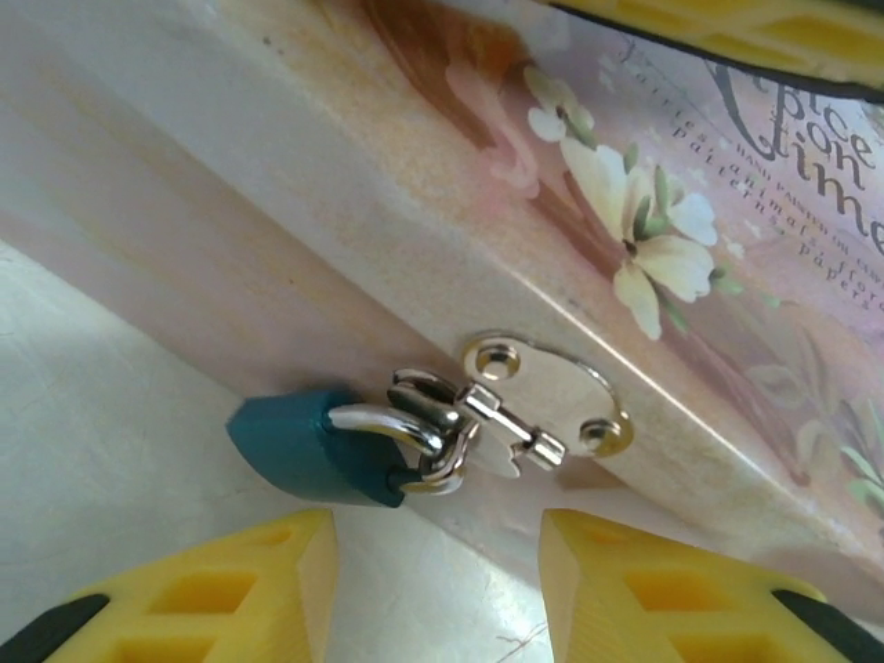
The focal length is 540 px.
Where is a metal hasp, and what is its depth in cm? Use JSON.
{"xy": [526, 424], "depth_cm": 6.7}
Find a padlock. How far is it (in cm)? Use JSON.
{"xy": [321, 462], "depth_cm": 8.4}
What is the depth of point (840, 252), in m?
0.094
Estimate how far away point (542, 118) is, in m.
0.064
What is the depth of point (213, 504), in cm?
10.9
